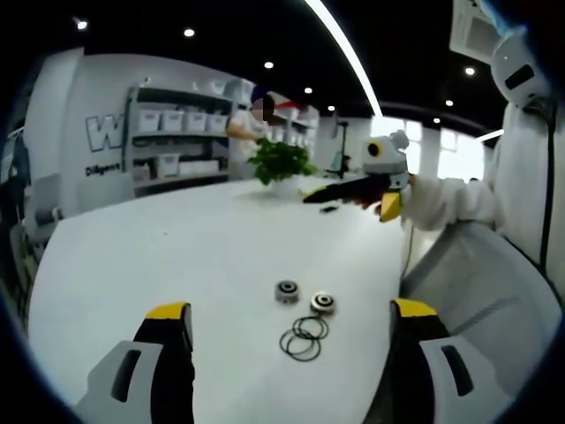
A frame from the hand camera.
From the camera, how far is pixel (153, 298)? No need to be exact. The distance from the camera to pixel (153, 298) is 237 millimetres.
what is distance between pixel (146, 229) and the white sleeve @ (442, 201)
No need to be exact. The distance of pixel (146, 229) from the white sleeve @ (442, 201) is about 774 millimetres.
Between pixel (424, 220) and pixel (183, 156), what's closest to the camera? Depth-wise, of pixel (424, 220) and pixel (183, 156), the nearer is pixel (424, 220).
Compare the depth of the white sleeve @ (442, 201) and pixel (146, 229); which is closer to the camera? Of the two, the white sleeve @ (442, 201) and pixel (146, 229), the one nearest the camera is the white sleeve @ (442, 201).
